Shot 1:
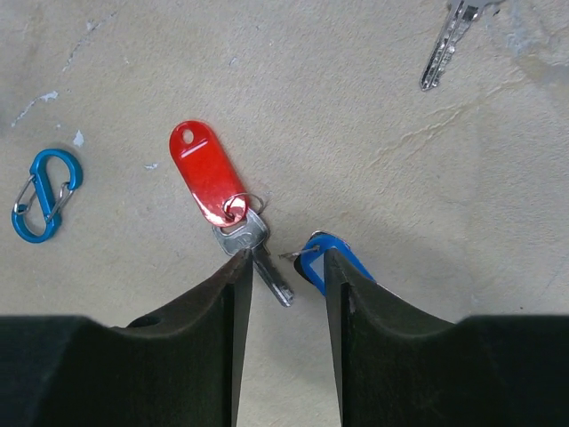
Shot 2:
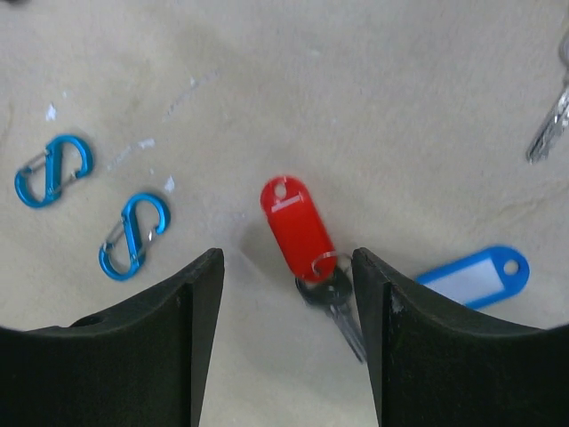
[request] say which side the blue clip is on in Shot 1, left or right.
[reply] left
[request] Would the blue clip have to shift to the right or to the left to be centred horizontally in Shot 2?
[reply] right
